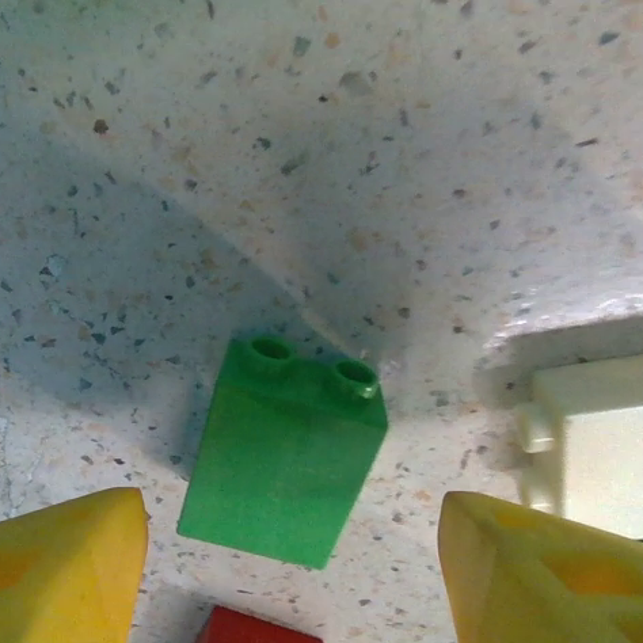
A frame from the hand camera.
After swapping the cream lego at column 631, row 441 with the small green lego at column 284, row 468, is the cream lego at column 631, row 441 on the left or right side of the small green lego at column 284, row 468, as seen by the camera?
left
Does the cream lego at column 631, row 441 lie within pixel columns width / 2 to width?
yes
